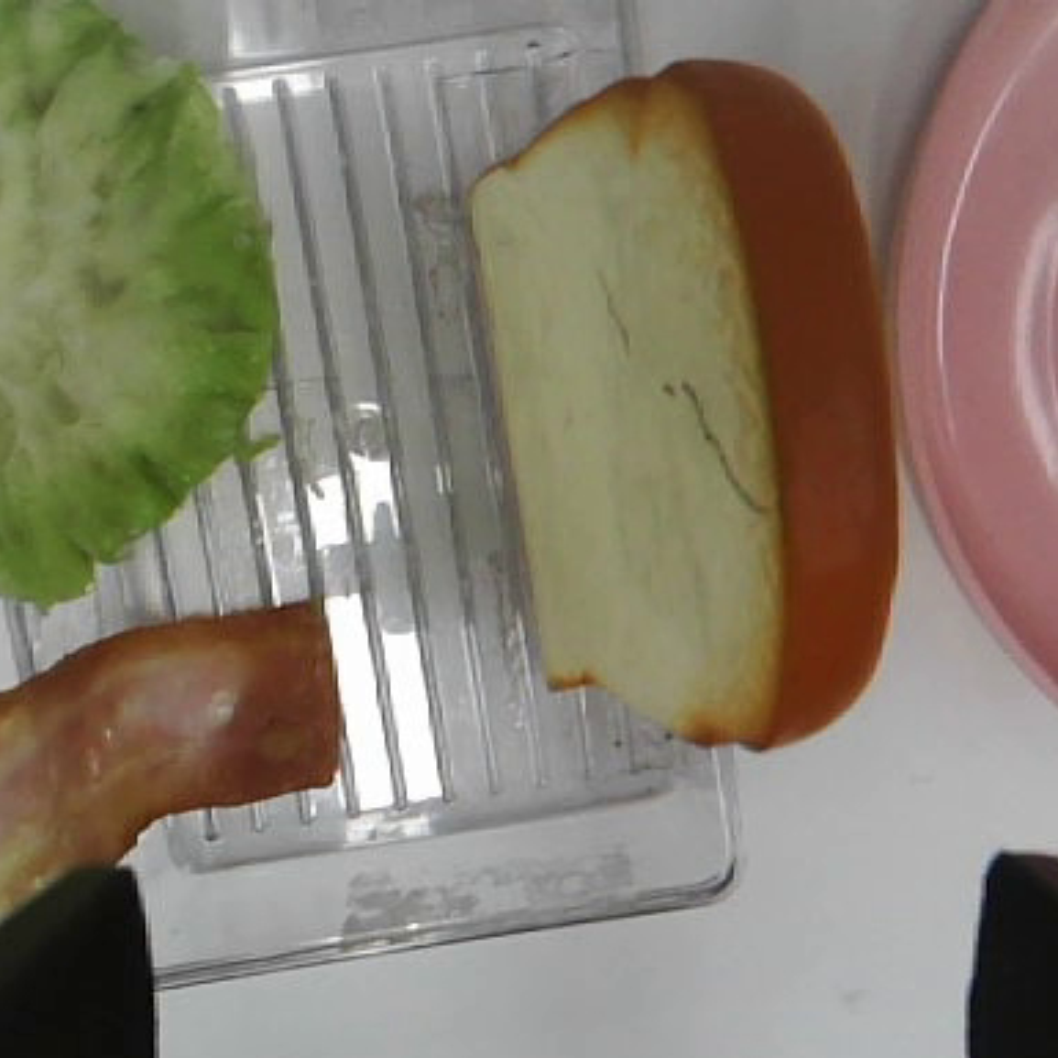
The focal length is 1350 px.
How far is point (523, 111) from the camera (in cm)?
29.4
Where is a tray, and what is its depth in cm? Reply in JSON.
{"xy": [498, 803], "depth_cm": 31.3}
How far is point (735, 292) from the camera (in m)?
0.17
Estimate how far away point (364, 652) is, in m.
0.31
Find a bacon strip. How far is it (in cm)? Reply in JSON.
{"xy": [34, 781], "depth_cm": 25.0}
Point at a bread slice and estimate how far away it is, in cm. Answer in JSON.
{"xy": [677, 276], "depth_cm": 18.7}
